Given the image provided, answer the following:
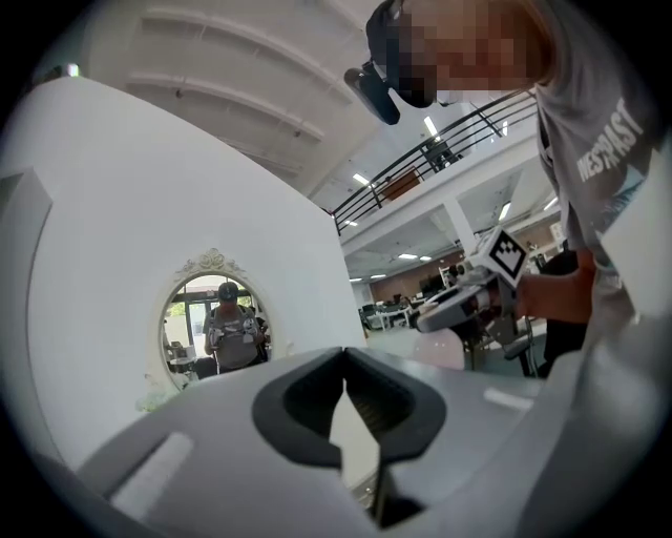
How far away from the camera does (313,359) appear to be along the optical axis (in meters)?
0.09

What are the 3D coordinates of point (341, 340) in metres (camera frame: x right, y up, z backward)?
(0.018, -0.493, -1.044)

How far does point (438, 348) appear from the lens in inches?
7.18

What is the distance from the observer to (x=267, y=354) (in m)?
0.69

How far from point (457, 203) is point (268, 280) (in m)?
2.87

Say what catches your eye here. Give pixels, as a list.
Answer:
- mirror [210,315]

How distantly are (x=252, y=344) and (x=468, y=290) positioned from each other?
825 mm

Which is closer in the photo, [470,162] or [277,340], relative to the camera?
[277,340]

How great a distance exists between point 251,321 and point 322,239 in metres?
0.82

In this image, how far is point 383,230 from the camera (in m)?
3.09

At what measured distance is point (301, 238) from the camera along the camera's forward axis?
109.8cm

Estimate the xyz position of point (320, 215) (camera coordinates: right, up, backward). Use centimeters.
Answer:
(-16.4, 48.3, -136.5)

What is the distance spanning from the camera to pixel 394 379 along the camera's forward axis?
65 millimetres

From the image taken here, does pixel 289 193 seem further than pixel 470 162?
No

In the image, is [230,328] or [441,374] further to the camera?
[230,328]

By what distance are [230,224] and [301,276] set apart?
0.51 metres

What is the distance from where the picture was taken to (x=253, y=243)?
80.6cm

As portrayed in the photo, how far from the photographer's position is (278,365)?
79 mm
